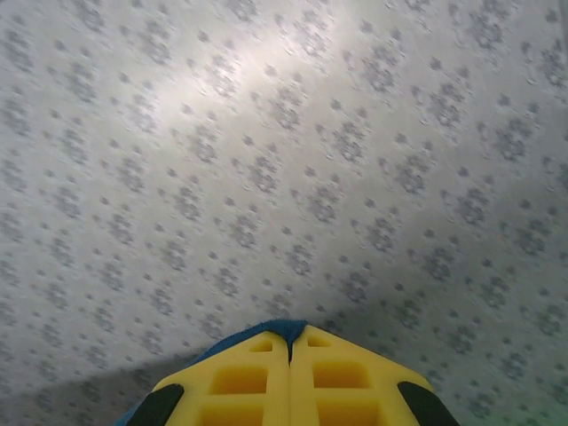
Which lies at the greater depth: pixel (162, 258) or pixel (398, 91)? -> pixel (162, 258)
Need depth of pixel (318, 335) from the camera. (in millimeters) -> 84 mm
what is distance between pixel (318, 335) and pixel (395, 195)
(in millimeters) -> 377 mm
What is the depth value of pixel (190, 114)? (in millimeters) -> 435 mm
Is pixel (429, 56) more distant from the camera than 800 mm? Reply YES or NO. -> NO
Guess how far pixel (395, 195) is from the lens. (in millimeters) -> 435 mm
